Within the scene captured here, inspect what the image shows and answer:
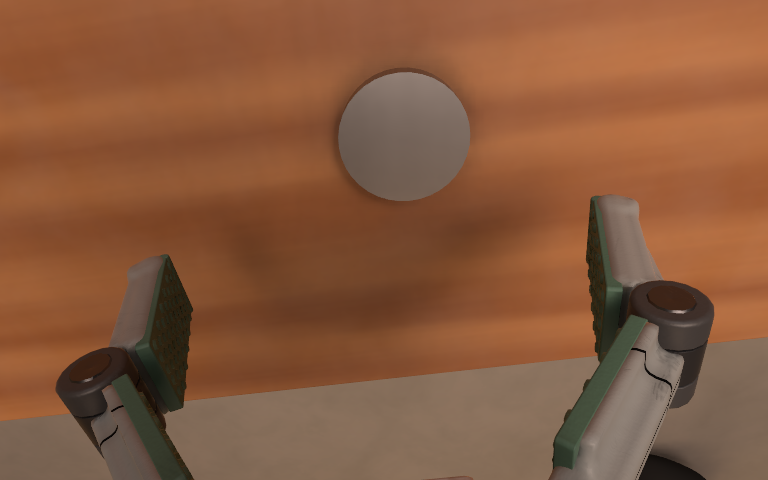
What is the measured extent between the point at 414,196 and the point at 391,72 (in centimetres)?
5.4

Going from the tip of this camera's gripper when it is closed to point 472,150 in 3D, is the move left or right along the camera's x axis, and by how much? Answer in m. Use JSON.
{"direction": "right", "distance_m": 0.042}

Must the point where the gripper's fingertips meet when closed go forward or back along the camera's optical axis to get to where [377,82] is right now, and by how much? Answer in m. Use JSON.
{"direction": "forward", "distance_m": 0.026}

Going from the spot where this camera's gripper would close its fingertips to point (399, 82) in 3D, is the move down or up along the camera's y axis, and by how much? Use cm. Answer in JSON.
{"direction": "up", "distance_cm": 6.8}

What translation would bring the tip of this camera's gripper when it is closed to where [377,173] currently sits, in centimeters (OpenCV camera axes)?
(-0.1, -3.5, 4.5)

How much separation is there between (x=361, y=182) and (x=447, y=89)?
5.4 centimetres

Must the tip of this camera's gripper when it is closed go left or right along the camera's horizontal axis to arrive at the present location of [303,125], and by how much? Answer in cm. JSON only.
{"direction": "left", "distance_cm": 3.4}

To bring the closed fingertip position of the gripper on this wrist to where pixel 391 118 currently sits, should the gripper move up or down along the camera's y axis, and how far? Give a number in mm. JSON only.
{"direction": "up", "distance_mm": 56}

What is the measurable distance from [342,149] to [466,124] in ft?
0.175

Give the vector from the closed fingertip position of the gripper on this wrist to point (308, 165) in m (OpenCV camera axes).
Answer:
(-0.033, -0.040, 0.055)

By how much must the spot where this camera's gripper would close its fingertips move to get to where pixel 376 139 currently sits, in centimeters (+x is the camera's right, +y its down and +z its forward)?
(-0.1, -4.8, 3.8)

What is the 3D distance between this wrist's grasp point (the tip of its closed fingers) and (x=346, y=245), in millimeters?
78

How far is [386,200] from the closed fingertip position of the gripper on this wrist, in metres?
0.068

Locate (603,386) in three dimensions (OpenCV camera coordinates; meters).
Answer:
(0.040, 0.027, 0.084)

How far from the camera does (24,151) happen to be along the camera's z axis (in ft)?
0.687

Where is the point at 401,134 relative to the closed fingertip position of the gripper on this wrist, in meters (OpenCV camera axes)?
(0.009, -0.050, 0.037)

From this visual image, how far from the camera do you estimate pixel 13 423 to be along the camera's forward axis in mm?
1460

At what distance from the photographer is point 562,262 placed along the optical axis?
0.240 meters

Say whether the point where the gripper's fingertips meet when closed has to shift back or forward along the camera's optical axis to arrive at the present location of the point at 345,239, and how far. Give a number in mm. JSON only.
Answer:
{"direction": "forward", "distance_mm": 75}

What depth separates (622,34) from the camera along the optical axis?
186mm
